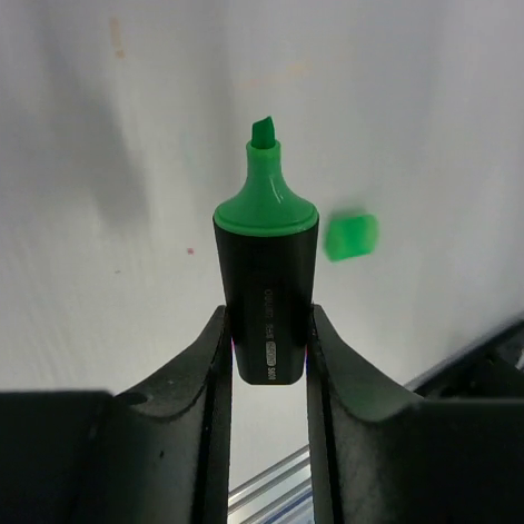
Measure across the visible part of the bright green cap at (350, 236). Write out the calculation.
Actual size: about 2.4 cm
Edges: (348, 217), (354, 256)
Apparent size = sqrt((354 - 348)^2 + (256 - 217)^2) = 39 px
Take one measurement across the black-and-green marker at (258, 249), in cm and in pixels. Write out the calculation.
Actual size: about 2.6 cm
Edges: (218, 248), (314, 252)
Apparent size = sqrt((314 - 218)^2 + (252 - 248)^2) = 96 px
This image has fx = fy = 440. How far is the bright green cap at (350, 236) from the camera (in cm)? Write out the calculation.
Distance = focal length * actual size / apparent size = 440 * 2.4 / 39 = 27.1 cm
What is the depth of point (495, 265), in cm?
42.2
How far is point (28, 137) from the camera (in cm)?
15.8
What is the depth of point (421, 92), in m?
0.265
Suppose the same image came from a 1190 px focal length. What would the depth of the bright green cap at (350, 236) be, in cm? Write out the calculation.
Distance = focal length * actual size / apparent size = 1190 * 2.4 / 39 = 73.2 cm
